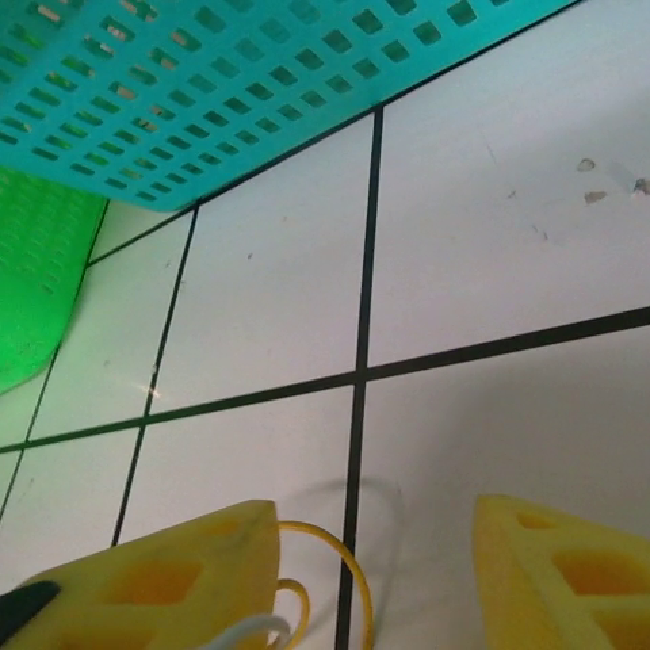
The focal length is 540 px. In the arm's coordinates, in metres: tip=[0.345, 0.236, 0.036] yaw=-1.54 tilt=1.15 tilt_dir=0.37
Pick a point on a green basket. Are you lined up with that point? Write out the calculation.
Green basket: at (12, 233)
Going straight down, the gripper lands at: (443, 548)
Error right in the image ≈ -0.181 m
Error up in the image ≈ 0.150 m
Image right, in the arm's axes = (cos(yaw), sin(yaw)) = (cos(-1.54), sin(-1.54)) = (0.031, -1.000)
Image up, in the arm's axes = (-sin(yaw), cos(yaw)) = (1.000, 0.031)
Move = error right × image right + error up × image up = -0.181 × (0.031, -1.000) + 0.150 × (1.000, 0.031) = (0.144, 0.186) m
Target = tip + move = (0.345, 0.236) + (0.144, 0.186) = (0.489, 0.422) m
Distance to move = √(0.144² + 0.186²) = 0.235 m
Lined up (within 0.02 m)? 0.235 ≥ 0.02, so no
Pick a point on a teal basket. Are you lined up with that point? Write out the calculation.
Teal basket: at (141, 102)
Going straight down, the gripper lands at: (443, 548)
Error right in the image ≈ -0.061 m
Error up in the image ≈ 0.132 m
Image right, in the arm's axes = (cos(yaw), sin(yaw)) = (cos(-1.54), sin(-1.54)) = (0.031, -1.000)
Image up, in the arm's axes = (-sin(yaw), cos(yaw)) = (1.000, 0.031)
Move = error right × image right + error up × image up = -0.061 × (0.031, -1.000) + 0.132 × (1.000, 0.031) = (0.130, 0.065) m
Target = tip + move = (0.345, 0.236) + (0.130, 0.065) = (0.475, 0.301) m
Distance to move = √(0.130² + 0.065²) = 0.145 m
Lined up (within 0.02 m)? 0.145 ≥ 0.02, so no
